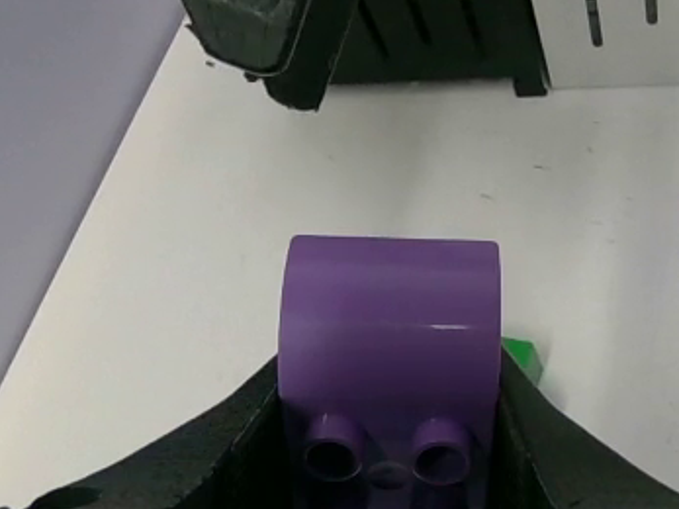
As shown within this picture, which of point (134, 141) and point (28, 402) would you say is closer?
point (28, 402)

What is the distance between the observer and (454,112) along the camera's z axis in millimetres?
489

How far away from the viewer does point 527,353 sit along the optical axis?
355 millimetres

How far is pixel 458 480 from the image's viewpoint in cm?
10.8

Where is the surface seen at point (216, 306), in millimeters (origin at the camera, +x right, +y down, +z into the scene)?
(-75, 32, 483)

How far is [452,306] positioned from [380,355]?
0.040ft

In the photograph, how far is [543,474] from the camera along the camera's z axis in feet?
0.269

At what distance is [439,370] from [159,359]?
0.394 metres

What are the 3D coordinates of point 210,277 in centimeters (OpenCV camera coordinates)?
(-8.0, 1.4, 49.7)

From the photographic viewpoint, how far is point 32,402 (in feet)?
1.642

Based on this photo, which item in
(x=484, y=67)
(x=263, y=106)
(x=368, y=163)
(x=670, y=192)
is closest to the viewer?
(x=670, y=192)

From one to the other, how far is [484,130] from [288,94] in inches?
11.76

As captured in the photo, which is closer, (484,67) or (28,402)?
(484,67)

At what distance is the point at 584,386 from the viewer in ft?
1.202

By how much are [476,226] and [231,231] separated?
6.47 inches

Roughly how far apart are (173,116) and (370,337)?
51.6 centimetres

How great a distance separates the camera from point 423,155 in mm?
481

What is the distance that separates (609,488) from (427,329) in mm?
36

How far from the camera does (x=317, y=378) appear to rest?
0.360ft

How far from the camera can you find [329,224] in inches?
18.96

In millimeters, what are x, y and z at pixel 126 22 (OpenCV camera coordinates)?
(-163, -178, 613)

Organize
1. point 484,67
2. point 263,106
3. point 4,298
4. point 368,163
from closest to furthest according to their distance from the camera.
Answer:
point 484,67 < point 368,163 < point 4,298 < point 263,106

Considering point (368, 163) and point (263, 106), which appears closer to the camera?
point (368, 163)
